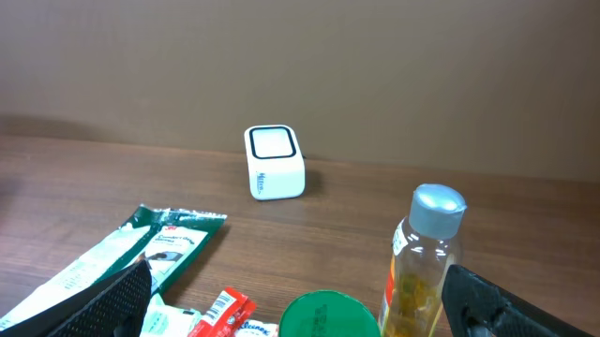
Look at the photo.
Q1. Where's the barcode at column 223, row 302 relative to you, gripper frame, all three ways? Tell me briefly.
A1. Shift 6.4 cm left, 14.2 cm down and 11.6 cm forward.

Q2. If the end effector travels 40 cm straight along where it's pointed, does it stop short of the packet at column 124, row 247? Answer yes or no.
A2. No.

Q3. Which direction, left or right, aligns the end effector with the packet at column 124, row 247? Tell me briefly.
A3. Left, no doubt.

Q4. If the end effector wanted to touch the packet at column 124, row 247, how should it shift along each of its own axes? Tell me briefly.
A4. It's 20.8 cm left, 16.5 cm down and 21.5 cm forward.

